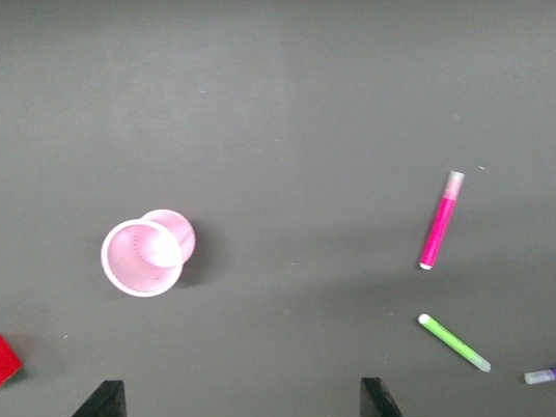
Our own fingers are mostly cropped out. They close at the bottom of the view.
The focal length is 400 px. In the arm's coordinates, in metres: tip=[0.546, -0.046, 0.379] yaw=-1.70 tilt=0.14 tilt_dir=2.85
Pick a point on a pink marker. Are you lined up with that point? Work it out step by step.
Pink marker: pixel (445, 210)
Going straight down, the gripper lands at: (268, 234)
Gap right in the image: about 0.232 m
Gap up in the image: about 0.029 m
Image right, in the arm's axes = (cos(yaw), sin(yaw)) = (cos(-1.70), sin(-1.70)) = (-0.129, -0.992)
Image up, in the arm's axes = (-sin(yaw), cos(yaw)) = (0.992, -0.129)
Move = gap right * image right + gap up * image up = 0.232 * (-0.129, -0.992) + 0.029 * (0.992, -0.129) = (-0.001, -0.234) m
New position = tip + move = (0.546, -0.046) + (-0.001, -0.234) = (0.545, -0.280) m
Distance to move = sqrt((-0.001)^2 + (-0.234)^2) = 0.234 m
Lined up (within 0.02 m)? 0.234 >= 0.02, so no
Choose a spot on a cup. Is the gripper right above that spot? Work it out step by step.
Cup: pixel (145, 251)
Going straight down, the gripper lands at: (268, 234)
Gap right in the image: about -0.165 m
Gap up in the image: about -0.018 m
Image right, in the arm's axes = (cos(yaw), sin(yaw)) = (cos(-1.70), sin(-1.70)) = (-0.129, -0.992)
Image up, in the arm's axes = (-sin(yaw), cos(yaw)) = (0.992, -0.129)
Move = gap right * image right + gap up * image up = -0.165 * (-0.129, -0.992) + (-0.018) * (0.992, -0.129) = (0.003, 0.166) m
New position = tip + move = (0.546, -0.046) + (0.003, 0.166) = (0.549, 0.120) m
Distance to move = sqrt(0.003^2 + 0.166^2) = 0.166 m
Lined up (within 0.02 m)? 0.166 >= 0.02, so no
